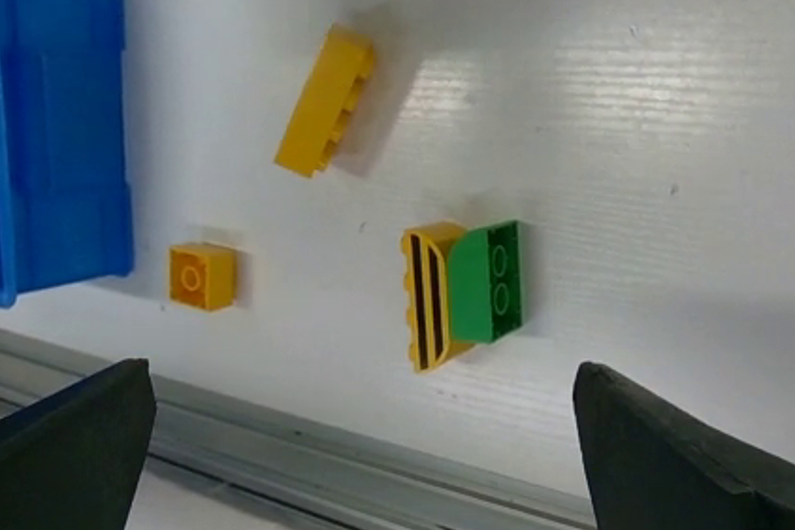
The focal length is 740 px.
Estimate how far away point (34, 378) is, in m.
0.562
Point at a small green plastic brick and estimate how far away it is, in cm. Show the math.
Location: (483, 261)
Edges: (482, 228), (487, 341)
Size in pixels = √((487 - 482)² + (341 - 228)²) = 113 px
True size ≈ 4.6 cm
Distance = focal length · true size / size in pixels = 740 · 4.6 / 113 = 30.1 cm
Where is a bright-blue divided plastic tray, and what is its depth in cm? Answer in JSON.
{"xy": [6, 68], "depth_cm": 36.8}
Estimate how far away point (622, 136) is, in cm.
28.7
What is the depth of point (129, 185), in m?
0.451
